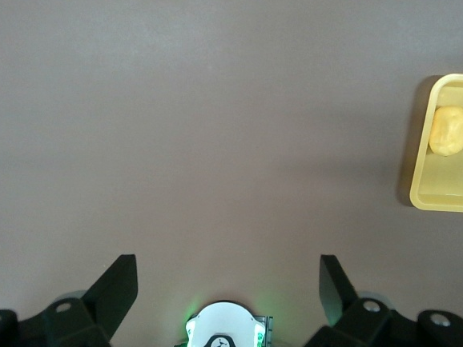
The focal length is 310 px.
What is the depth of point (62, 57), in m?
0.581
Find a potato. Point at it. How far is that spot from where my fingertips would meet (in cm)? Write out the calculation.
Where the fingertips would meet: pixel (228, 275), depth ≈ 16.4 cm
Potato: pixel (450, 130), depth ≈ 53.8 cm
Ahead = object depth − fingertip depth = 53.8 − 16.4 = 37.4 cm
Right of the fingertips ≈ 36.4 cm
Down from the fingertips ≈ -11.1 cm
Distance = √(ahead² + right² + down²) = √(37.4² + 36.4² + (-11.1)²) = 53.4 cm
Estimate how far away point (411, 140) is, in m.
0.587
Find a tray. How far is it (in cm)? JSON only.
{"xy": [422, 195], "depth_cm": 61.1}
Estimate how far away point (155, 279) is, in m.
0.706
